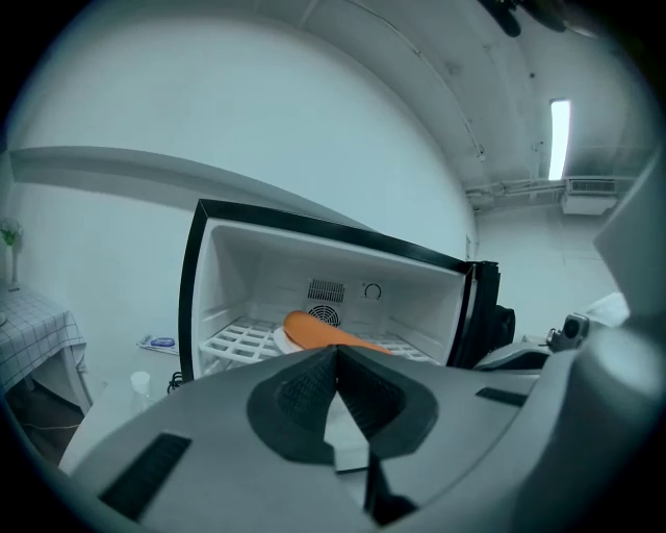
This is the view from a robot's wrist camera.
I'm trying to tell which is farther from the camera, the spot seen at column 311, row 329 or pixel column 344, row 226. The spot seen at column 311, row 329.
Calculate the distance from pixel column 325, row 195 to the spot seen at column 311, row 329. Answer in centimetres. 68.9 centimetres.
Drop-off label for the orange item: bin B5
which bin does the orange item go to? bin B5
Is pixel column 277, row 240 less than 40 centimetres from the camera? Yes.
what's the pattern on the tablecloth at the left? It's a checked grid pattern.
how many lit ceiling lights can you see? just one
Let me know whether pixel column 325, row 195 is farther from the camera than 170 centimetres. No.
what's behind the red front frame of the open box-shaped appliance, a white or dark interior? white interior, but the frame is black
